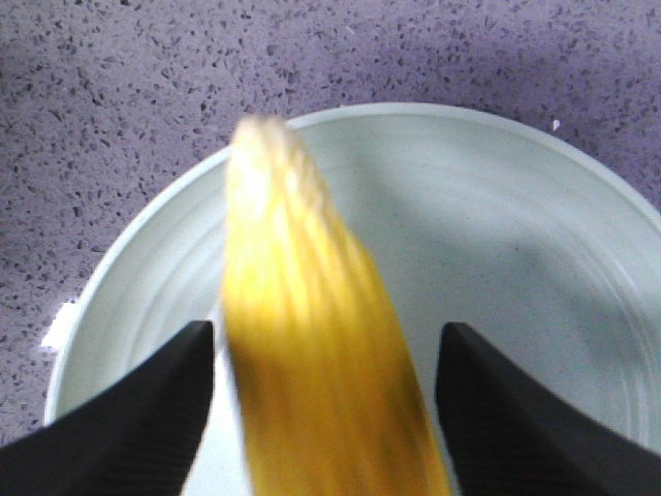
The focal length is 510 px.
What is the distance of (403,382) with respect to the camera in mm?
116

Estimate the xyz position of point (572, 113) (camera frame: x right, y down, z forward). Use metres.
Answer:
(0.078, -0.039, 0.165)

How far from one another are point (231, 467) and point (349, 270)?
0.08 m

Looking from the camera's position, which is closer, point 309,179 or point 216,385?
point 309,179

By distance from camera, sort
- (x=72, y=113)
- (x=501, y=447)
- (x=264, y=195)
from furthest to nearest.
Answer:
(x=72, y=113)
(x=264, y=195)
(x=501, y=447)

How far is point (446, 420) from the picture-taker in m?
0.12

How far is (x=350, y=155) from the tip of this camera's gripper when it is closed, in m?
0.06

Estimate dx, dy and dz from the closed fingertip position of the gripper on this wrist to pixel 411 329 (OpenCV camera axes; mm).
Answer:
(25, -1, 36)

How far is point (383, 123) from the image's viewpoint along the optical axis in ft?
0.46

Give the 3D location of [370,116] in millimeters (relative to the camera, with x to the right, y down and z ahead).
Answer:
(11, -31, 137)

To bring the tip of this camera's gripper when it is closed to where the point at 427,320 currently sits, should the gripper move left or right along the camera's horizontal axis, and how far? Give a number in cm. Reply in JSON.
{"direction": "right", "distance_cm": 2.9}

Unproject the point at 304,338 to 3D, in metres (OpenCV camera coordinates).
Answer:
(-0.006, 0.023, 0.111)

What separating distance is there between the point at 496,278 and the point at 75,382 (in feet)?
0.41

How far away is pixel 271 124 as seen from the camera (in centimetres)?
11.9

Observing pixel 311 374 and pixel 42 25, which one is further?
pixel 42 25

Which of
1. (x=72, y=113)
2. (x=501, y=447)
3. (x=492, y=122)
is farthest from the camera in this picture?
(x=72, y=113)

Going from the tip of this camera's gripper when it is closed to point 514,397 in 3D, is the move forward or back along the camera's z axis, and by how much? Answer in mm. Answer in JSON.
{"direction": "back", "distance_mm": 35}

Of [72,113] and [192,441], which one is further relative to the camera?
[72,113]

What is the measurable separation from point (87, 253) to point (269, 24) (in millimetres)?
93

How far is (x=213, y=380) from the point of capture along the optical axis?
0.12 meters

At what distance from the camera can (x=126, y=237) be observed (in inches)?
5.56

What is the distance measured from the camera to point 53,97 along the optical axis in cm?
16.4

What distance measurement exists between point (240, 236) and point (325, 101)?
6.9 cm

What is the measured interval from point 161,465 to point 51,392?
75 mm

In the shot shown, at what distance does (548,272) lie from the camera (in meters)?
0.15

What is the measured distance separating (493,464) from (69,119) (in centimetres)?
15.4

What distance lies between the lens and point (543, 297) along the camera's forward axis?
0.15 m
